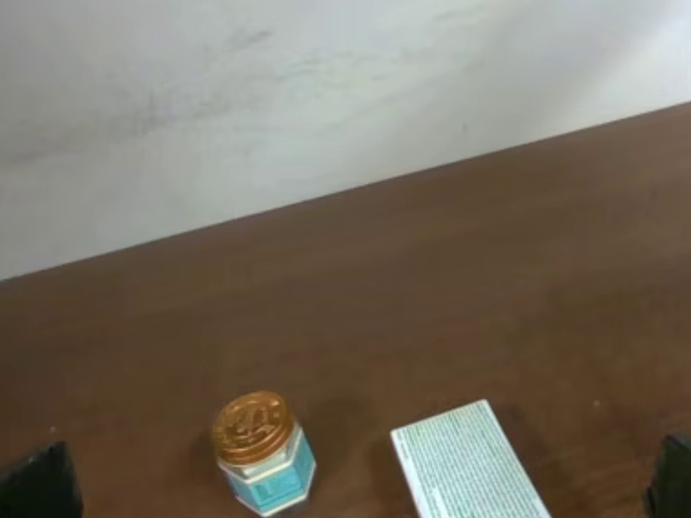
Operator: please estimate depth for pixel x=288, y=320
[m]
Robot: approx. 0.450 meters
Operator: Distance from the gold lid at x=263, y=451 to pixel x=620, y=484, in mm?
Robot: approx. 164 millimeters
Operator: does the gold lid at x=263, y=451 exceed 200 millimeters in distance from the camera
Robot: yes
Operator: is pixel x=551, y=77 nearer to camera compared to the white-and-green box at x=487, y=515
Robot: no
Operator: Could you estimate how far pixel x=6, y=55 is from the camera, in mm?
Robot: approx. 539 millimeters
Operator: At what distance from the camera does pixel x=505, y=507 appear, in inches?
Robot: approx. 9.2 inches
